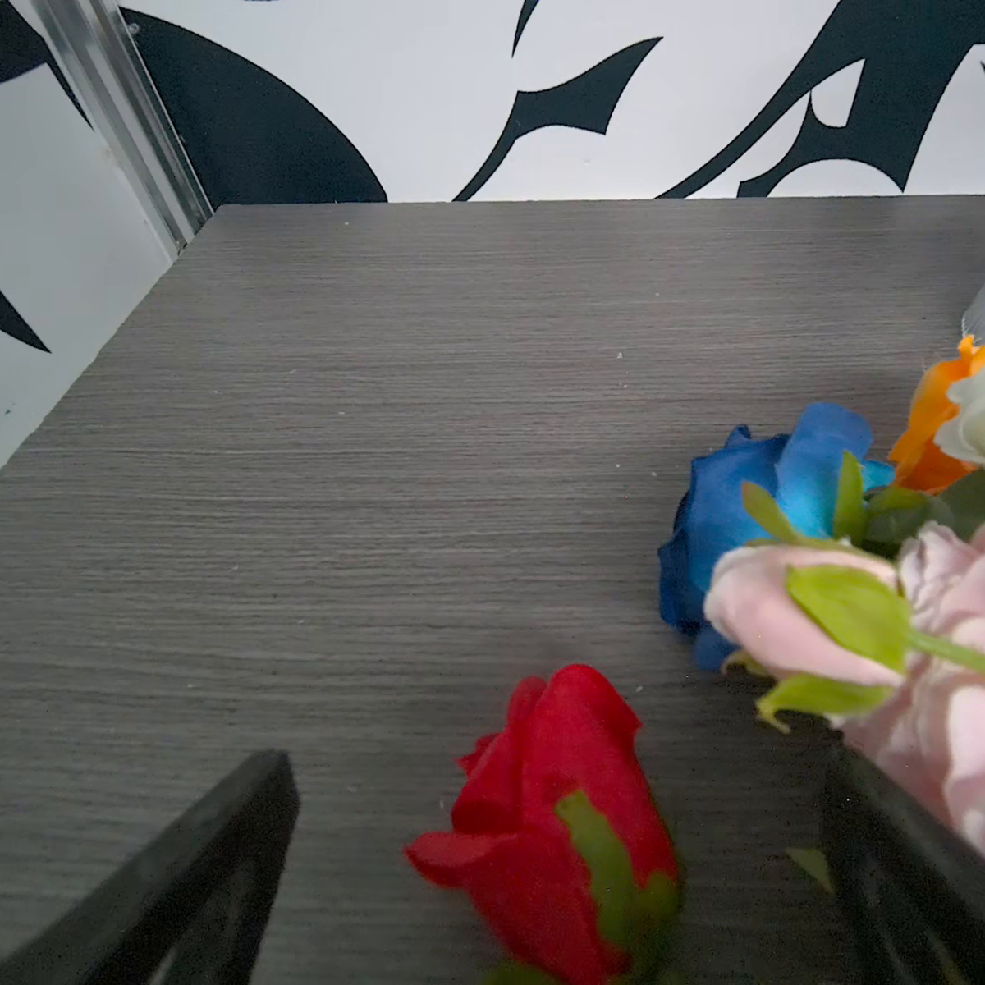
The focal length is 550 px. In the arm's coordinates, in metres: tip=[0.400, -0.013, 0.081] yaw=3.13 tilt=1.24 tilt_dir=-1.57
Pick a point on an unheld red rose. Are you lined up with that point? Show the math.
Unheld red rose: pixel (552, 819)
Going straight down, the gripper lands at: (546, 813)
Error right in the picture ~ 0.001 m
Error up in the picture ~ -0.001 m
Picture right, in the arm's axes = (cos(yaw), sin(yaw)) = (cos(3.13), sin(3.13)) = (-1.000, 0.012)
Picture up, in the arm's axes = (-sin(yaw), cos(yaw)) = (-0.012, -1.000)
Move = error right * picture right + error up * picture up = 0.001 * (-1.000, 0.012) + (-0.001) * (-0.012, -1.000) = (-0.001, 0.001) m
Goal = tip + move = (0.400, -0.013) + (-0.001, 0.001) = (0.399, -0.012) m
Length of the move = sqrt((-0.001)**2 + 0.001**2) = 0.001 m
Lined up (within 0.02 m)? 0.001 < 0.02, so yes
